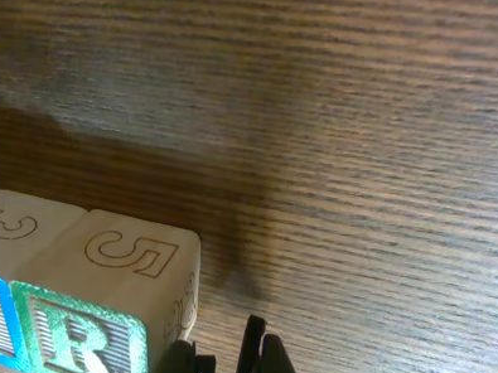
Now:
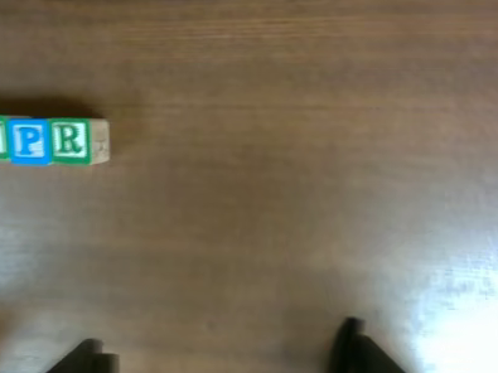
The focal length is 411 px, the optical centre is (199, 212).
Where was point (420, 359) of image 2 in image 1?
out of view
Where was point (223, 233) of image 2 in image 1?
out of view
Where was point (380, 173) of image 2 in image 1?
out of view
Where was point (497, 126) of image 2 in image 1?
out of view
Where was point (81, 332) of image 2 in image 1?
out of view
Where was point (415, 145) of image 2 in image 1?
out of view
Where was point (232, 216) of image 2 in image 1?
out of view
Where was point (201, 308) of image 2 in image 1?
out of view
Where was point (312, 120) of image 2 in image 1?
out of view
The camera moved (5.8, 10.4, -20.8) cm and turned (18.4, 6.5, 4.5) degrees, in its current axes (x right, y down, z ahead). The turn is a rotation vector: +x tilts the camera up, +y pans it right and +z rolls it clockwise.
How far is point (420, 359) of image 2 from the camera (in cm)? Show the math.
Match in image 1: out of view, so can't triangulate
Depth ≈ 29.4 cm
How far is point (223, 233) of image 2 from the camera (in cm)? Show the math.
Match in image 1: out of view, so can't triangulate
Depth ≈ 30.2 cm
